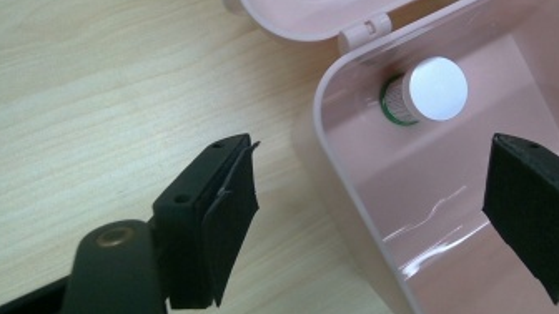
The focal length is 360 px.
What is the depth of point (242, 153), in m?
0.09
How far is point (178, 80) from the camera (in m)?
0.24
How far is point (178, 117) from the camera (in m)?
0.24
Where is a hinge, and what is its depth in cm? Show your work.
Location: (365, 27)
Opposite edges: (340, 44), (390, 20)
Apparent size = √((390 - 340)² + (44 - 20)²) = 55 px
True size ≈ 2.1 cm
Depth = focal length × true size / apparent size = 360 × 2.1 / 55 = 13.7 cm
